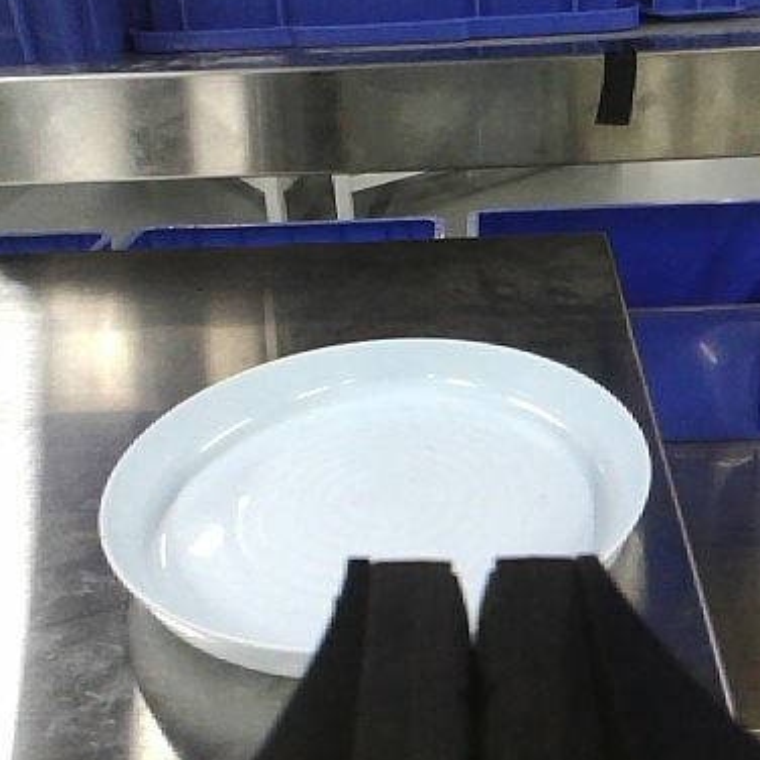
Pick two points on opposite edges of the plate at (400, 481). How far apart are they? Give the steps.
True size: about 18.5 cm
Edges: (115, 571), (626, 411)
Apparent size = sqrt((626 - 115)^2 + (571 - 411)^2) = 535 px
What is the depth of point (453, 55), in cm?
55.0
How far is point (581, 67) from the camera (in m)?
0.532
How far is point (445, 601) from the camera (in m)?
0.102
